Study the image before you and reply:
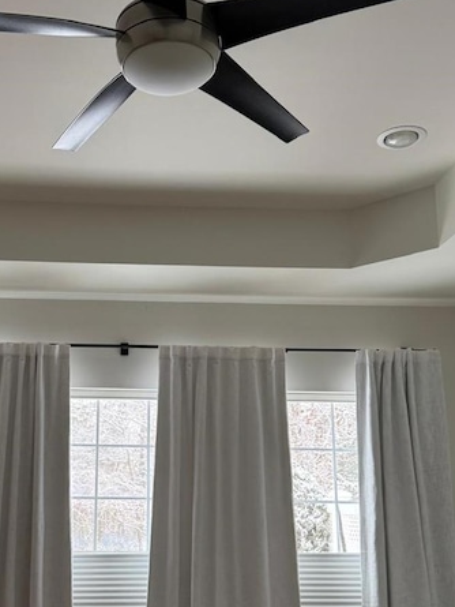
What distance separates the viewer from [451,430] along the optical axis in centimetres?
436

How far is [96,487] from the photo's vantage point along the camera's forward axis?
407 cm

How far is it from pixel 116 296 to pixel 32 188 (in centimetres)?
88

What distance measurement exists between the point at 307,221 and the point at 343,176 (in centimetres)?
41

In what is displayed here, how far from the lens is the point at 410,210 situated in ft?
12.4

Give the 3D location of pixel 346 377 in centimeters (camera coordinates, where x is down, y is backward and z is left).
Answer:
(40, -436, -64)

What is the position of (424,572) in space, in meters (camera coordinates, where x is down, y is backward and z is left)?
(1.34, -3.95, -0.98)

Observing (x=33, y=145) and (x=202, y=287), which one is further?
(x=202, y=287)

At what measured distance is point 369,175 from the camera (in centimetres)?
361

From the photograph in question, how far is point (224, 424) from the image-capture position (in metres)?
4.06

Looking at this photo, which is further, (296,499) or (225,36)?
(296,499)

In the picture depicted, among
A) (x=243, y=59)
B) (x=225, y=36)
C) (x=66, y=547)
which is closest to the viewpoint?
(x=225, y=36)

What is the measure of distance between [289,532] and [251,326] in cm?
112

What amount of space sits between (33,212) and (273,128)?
1.70 m

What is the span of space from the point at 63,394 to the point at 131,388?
39 cm

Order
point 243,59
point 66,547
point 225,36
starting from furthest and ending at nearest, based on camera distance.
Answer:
point 66,547
point 243,59
point 225,36

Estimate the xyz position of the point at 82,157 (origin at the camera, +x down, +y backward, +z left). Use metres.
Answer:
(-0.60, -3.32, 0.61)

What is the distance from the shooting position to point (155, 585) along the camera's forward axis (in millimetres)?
3767

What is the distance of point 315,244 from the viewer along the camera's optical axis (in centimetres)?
395

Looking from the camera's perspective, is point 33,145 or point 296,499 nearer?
point 33,145

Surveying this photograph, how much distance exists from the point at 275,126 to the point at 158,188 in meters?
1.34

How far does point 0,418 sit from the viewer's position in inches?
152

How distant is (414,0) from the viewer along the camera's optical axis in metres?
2.45
